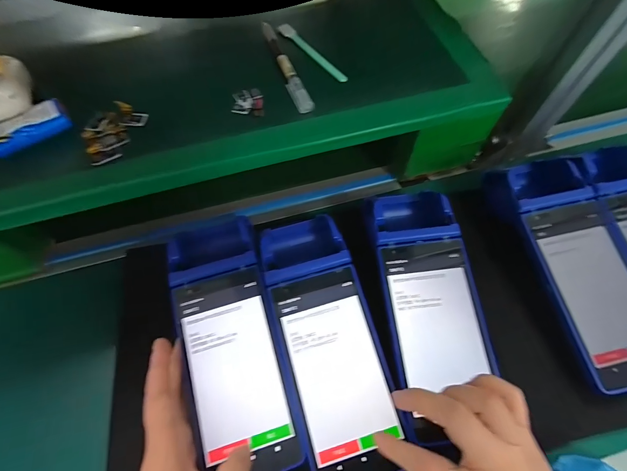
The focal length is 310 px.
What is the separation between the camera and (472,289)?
0.897ft

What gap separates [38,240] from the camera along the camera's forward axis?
0.333 meters

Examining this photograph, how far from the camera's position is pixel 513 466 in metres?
0.188

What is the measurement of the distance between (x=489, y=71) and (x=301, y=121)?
222mm

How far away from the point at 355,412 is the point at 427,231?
16.9 centimetres

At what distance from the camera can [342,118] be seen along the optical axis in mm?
408

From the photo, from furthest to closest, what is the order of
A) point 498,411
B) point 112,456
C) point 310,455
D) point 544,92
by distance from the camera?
point 544,92
point 112,456
point 310,455
point 498,411

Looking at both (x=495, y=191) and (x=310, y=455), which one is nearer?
(x=310, y=455)

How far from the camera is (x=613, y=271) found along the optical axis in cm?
29.1

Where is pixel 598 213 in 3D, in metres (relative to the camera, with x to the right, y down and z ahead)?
(0.272, -0.021, 0.294)

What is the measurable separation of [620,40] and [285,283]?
345 mm

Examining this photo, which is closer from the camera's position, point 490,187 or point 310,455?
point 310,455

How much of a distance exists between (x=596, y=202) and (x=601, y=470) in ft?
0.731

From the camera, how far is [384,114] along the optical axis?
15.22 inches

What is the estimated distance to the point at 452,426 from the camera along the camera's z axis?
19.2cm

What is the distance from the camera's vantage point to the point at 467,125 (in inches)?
12.39

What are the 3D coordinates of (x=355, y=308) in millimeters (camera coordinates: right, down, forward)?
(37, 64, 268)

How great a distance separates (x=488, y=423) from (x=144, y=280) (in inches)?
13.50

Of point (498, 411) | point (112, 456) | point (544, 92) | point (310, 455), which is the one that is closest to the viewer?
point (498, 411)

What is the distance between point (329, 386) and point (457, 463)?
0.323 feet

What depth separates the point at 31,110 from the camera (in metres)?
0.273

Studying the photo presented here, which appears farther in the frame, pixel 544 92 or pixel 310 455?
pixel 544 92

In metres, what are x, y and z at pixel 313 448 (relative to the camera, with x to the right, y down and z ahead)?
(0.000, 0.162, 0.235)
